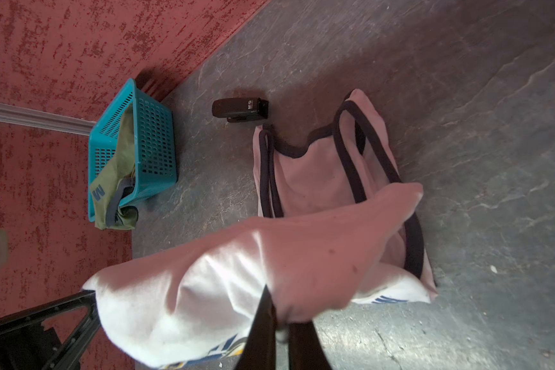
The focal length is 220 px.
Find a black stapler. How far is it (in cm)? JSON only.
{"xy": [241, 108], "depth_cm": 36.0}
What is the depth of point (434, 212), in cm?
22.8
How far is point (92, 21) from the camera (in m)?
0.394
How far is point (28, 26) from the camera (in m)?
0.382
